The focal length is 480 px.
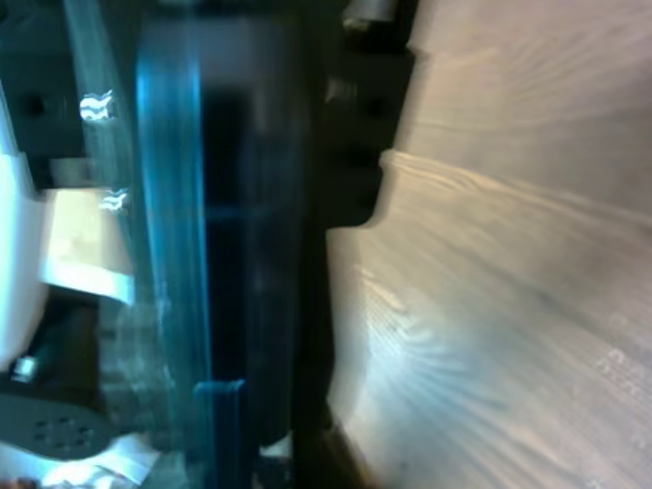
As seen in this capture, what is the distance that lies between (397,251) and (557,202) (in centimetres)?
22.8

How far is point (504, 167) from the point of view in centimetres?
44.2

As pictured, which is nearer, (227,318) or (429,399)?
(227,318)

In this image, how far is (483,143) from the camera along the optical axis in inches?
18.85

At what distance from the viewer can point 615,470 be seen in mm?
295

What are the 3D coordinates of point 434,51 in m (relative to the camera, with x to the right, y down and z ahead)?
(0.130, -0.236, 0.606)

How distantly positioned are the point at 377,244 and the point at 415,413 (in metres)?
0.226

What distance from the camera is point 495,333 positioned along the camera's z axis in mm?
409

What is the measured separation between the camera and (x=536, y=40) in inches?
17.32

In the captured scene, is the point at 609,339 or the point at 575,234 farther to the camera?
the point at 575,234

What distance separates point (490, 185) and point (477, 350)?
147 millimetres

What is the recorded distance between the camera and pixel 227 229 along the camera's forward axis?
0.201ft

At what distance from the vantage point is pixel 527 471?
0.350 meters

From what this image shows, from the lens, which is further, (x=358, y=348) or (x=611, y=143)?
(x=358, y=348)

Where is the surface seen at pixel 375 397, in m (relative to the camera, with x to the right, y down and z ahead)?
(0.054, 0.175, 0.561)

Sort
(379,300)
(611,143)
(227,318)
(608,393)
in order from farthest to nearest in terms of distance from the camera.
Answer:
(379,300), (611,143), (608,393), (227,318)

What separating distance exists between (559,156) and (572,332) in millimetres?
134

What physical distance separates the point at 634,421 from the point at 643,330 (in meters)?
0.051

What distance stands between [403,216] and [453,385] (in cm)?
22.1

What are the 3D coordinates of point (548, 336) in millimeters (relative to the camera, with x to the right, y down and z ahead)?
(155, 65, 359)

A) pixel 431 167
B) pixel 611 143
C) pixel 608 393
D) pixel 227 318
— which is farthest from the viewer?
pixel 431 167

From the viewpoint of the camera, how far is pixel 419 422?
47.4 cm

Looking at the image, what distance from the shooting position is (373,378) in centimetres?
57.4
